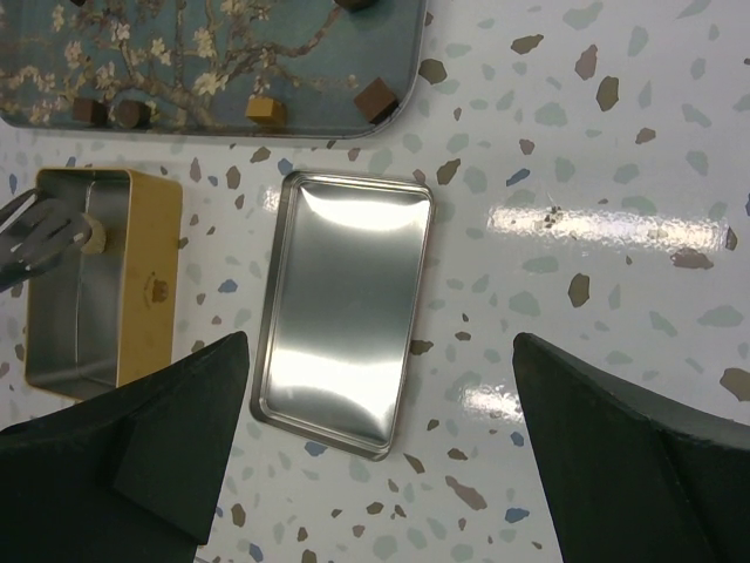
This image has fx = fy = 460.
With the gripper as reference, the tan cube at (x=266, y=112) sits to the left.
From the end effector fingertips to the dark brown cube at (x=376, y=100) it is 21.1 cm.
In the gripper's forward direction, the gap from the tips to the tan cube at (x=266, y=112) measures 23.0 cm.
